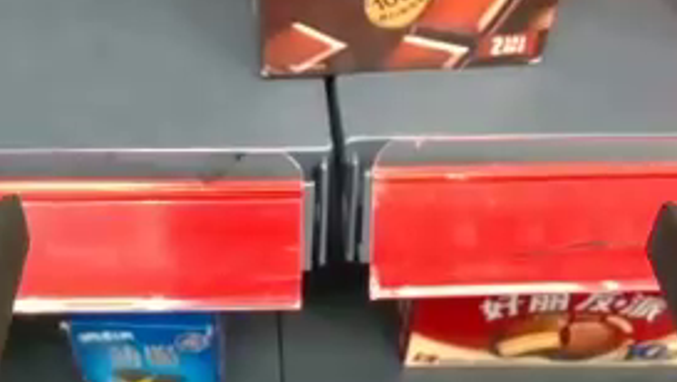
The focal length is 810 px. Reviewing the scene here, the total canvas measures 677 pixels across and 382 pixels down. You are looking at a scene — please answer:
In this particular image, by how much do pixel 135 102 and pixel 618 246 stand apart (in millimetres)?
145

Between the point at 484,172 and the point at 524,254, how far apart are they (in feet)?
0.090

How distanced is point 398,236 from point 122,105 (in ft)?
0.290

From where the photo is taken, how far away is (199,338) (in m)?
0.494

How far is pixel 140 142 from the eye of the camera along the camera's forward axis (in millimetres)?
223

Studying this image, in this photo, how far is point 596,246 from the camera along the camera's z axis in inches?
9.18

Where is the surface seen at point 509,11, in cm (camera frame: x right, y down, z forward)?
(4.8, -5.1, 24.0)

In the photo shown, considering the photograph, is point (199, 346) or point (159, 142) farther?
point (199, 346)

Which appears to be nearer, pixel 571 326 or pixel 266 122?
pixel 266 122

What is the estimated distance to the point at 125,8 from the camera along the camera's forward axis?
272 mm

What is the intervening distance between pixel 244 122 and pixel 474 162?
6.6 centimetres

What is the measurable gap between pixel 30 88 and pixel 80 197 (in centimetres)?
4.7

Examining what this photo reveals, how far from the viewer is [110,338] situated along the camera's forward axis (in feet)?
1.622

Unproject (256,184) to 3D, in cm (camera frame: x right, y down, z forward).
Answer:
(-2.2, -0.1, 21.8)

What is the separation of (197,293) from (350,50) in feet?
0.275

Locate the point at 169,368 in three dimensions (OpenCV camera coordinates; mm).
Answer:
(-110, 115, 512)

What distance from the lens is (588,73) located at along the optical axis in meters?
0.253

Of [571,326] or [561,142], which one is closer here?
[561,142]

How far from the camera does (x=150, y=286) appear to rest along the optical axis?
226 mm

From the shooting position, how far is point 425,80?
0.248 m

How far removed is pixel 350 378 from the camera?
601 mm
